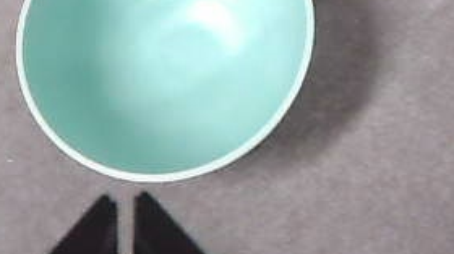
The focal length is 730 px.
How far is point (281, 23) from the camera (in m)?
0.306
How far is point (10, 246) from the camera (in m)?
0.335
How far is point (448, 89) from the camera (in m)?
0.303
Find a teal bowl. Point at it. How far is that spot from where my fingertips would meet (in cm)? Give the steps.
Where the fingertips would meet: pixel (127, 218), depth ≈ 12.3 cm
Teal bowl: pixel (166, 34), depth ≈ 34.4 cm
Forward = object depth - fingertip depth = 34.4 - 12.3 = 22.1 cm
Right of the fingertips ≈ 2.0 cm
Down from the fingertips ≈ -3.4 cm
Total distance = √(forward² + right² + down²) = √(22.1² + 2.0² + (-3.4)²) = 22.4 cm
